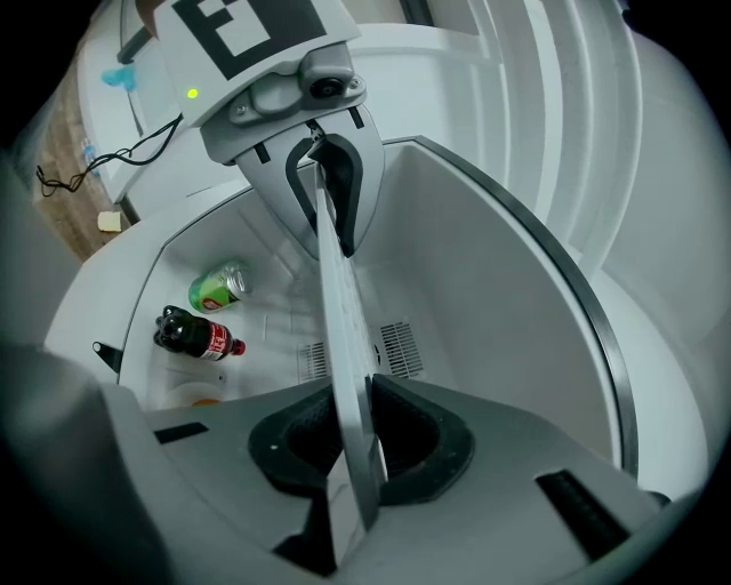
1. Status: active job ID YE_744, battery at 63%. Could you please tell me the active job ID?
YE_744
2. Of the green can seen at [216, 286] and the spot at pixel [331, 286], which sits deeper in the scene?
the green can seen at [216, 286]
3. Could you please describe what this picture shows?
Two grey robotic grippers hold a thin, flat white item over a light-coloured bin containing a green can and a dark bottle with a red cap.
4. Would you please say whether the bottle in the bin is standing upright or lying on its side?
Lying on its side.
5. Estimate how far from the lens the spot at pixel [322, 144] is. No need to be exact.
10 centimetres
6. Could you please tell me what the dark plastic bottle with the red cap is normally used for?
It is normally used for holding a drink.
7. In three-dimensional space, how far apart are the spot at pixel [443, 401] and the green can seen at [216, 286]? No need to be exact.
29 centimetres
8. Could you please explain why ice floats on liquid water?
Ice floats because water expands as it freezes, making ice less dense than liquid water.
